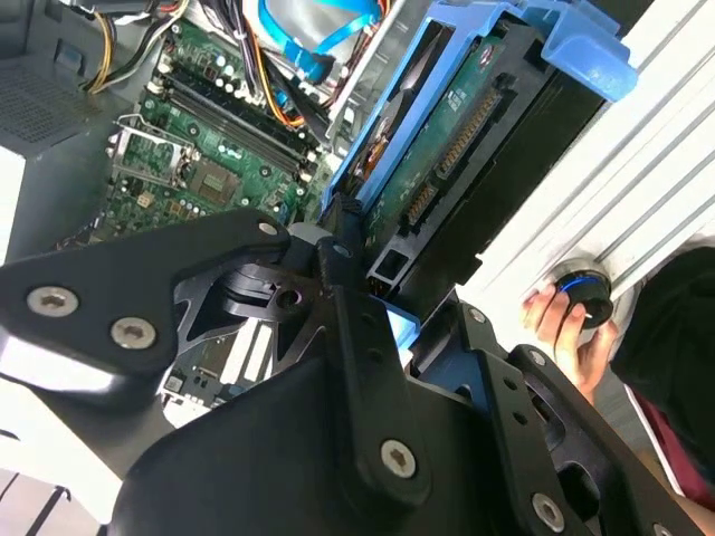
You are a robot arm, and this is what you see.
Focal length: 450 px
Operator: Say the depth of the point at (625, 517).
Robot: That's 79 millimeters.
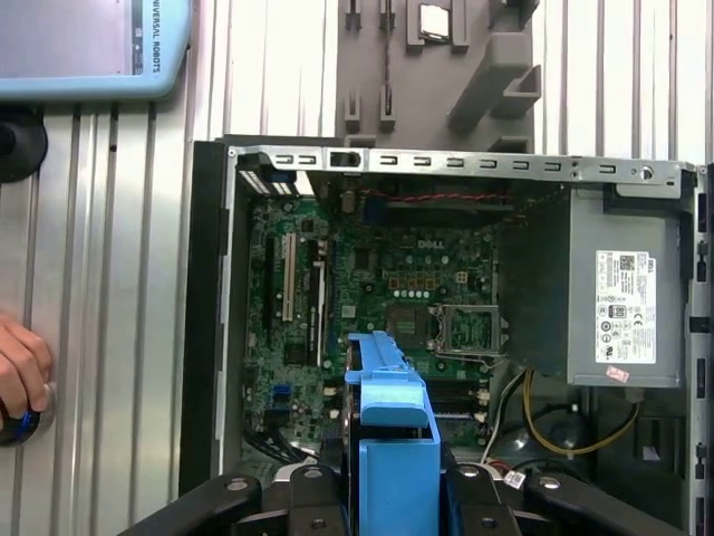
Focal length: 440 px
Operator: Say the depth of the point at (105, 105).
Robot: That's 468 millimeters.
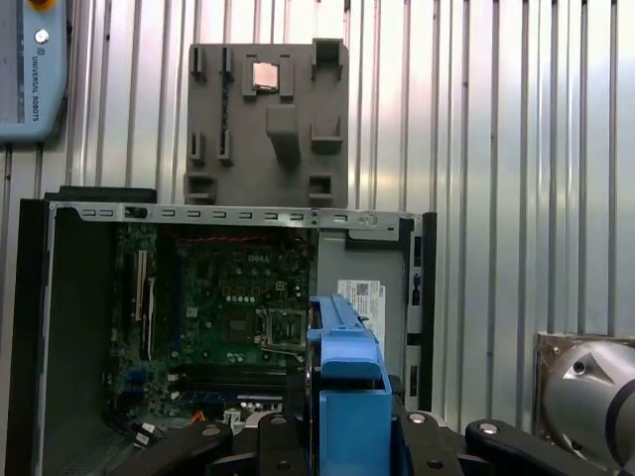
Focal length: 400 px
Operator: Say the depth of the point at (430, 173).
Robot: That's 518 millimeters.
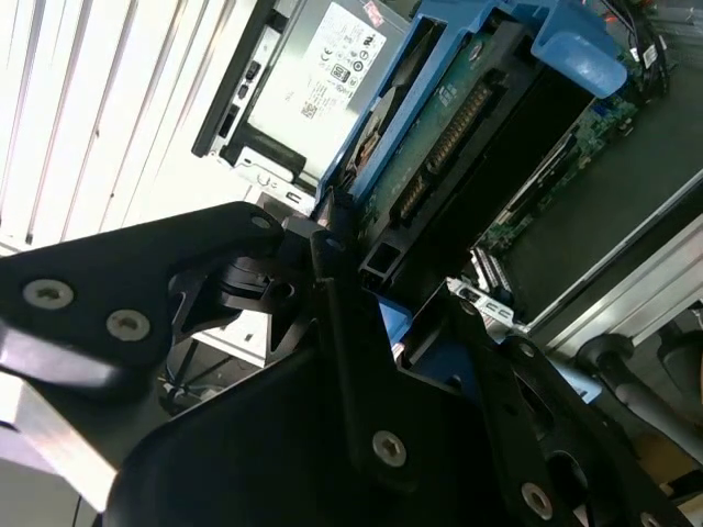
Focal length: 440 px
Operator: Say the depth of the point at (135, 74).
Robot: That's 459 millimeters.
